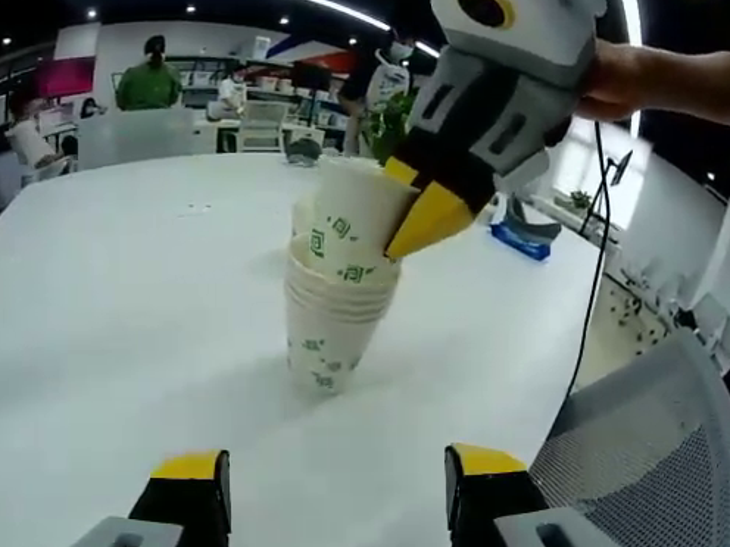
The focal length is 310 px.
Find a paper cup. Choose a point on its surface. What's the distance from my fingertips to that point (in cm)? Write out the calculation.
Where the fingertips would meet: at (328, 427), depth: about 12.4 cm
Paper cup: at (361, 205), depth: about 14.9 cm
Forward = object depth - fingertip depth = 14.9 - 12.4 = 2.5 cm
Right of the fingertips: about 1.6 cm
Down from the fingertips: about -10.1 cm
Straight-line distance = sqrt(forward^2 + right^2 + down^2) = sqrt(2.5^2 + 1.6^2 + (-10.1)^2) = 10.5 cm
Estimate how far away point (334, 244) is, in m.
0.165
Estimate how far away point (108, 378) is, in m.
0.199
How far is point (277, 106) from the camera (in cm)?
267.6
